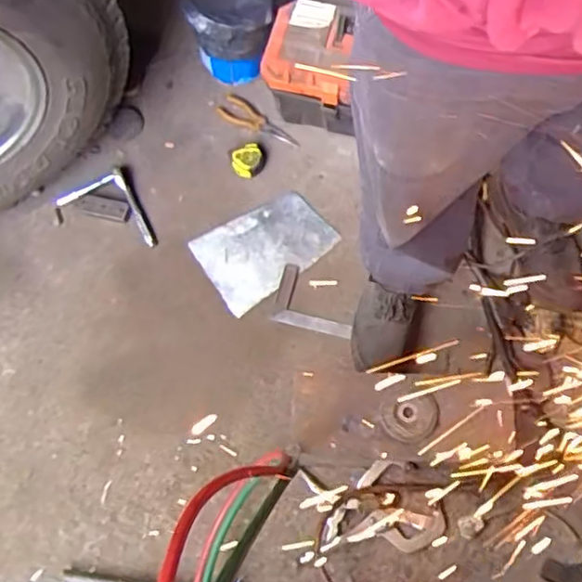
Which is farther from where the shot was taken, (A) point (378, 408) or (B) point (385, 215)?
(A) point (378, 408)

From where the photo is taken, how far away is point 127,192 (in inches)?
54.76

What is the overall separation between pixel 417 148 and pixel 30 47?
29.43 inches

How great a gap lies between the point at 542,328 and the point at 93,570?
2.926 ft

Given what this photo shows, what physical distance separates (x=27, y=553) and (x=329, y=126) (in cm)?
98.7

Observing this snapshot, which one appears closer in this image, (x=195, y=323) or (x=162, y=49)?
(x=195, y=323)

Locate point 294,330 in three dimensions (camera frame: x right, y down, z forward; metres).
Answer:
(0.008, 0.076, 1.272)

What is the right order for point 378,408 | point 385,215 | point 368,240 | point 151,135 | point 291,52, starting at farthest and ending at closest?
point 151,135 > point 291,52 > point 368,240 > point 378,408 > point 385,215

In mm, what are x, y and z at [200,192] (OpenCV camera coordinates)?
(-194, -212, 1391)

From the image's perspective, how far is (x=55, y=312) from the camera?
1318mm

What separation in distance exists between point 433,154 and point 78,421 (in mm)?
878

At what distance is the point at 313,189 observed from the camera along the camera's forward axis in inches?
53.72

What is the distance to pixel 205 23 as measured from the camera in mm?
1315

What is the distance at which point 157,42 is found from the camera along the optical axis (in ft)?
5.209

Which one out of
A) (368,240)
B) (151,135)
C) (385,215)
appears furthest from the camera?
(151,135)

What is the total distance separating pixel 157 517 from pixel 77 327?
0.392 meters

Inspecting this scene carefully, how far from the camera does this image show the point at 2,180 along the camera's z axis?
50.73 inches

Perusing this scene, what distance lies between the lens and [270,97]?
141.6 centimetres

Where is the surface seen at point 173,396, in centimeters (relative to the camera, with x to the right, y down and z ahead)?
(-21.9, 19.6, 124.9)

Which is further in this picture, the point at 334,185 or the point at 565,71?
the point at 334,185

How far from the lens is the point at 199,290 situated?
4.334 feet

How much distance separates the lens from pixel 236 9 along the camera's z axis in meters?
1.329

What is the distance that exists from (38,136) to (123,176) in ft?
0.672
